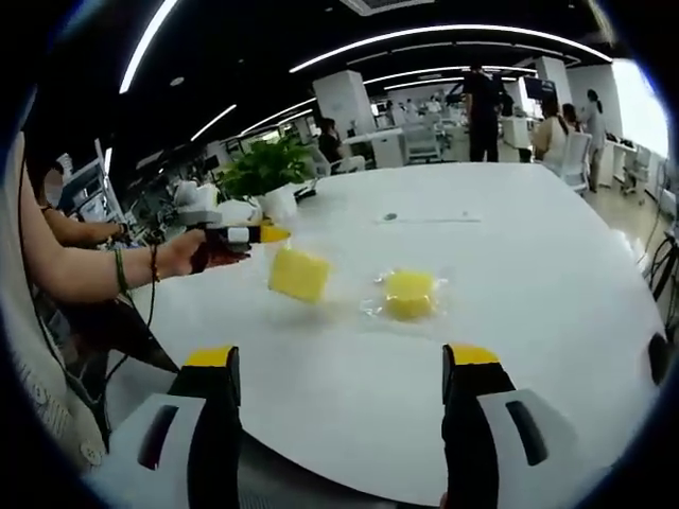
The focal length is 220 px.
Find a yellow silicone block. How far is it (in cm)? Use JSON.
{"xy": [298, 274], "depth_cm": 35.8}
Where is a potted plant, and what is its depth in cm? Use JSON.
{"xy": [278, 180], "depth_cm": 77.4}
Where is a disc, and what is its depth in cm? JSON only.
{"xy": [390, 216], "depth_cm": 63.0}
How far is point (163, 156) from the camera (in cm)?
397.8
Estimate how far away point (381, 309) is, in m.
0.358
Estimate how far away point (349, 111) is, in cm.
438.6
